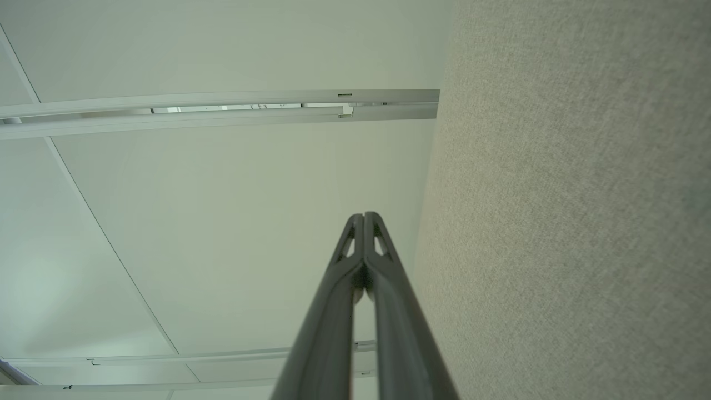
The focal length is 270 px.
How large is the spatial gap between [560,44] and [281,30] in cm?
57.2

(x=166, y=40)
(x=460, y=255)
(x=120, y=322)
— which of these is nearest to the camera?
(x=460, y=255)

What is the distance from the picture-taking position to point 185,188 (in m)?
0.729

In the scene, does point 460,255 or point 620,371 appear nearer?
point 620,371

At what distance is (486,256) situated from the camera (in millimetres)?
240

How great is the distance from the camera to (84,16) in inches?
21.02

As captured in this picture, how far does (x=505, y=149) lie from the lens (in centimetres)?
20.7

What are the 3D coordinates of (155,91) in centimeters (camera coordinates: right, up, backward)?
(-46.0, 25.2, -61.6)

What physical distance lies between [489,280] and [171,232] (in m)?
0.859

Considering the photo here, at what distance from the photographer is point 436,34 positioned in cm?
59.1

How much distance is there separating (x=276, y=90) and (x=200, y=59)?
0.569ft

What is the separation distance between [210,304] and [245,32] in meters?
0.852

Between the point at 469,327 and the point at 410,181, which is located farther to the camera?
the point at 410,181

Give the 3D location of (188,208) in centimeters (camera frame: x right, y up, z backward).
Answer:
(-46.6, -2.1, -75.7)

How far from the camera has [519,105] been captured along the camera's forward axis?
7.46 inches

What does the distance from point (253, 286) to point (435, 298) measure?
70.8 centimetres

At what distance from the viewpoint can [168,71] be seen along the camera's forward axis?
59.7 cm

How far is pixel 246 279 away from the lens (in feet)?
2.932

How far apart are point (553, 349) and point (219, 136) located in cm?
72.5

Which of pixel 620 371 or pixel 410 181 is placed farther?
pixel 410 181

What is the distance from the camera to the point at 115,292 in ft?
2.929

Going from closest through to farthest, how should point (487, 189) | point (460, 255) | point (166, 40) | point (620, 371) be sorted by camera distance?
point (620, 371)
point (487, 189)
point (460, 255)
point (166, 40)

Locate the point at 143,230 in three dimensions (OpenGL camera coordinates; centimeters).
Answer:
(-62.0, -8.9, -78.6)
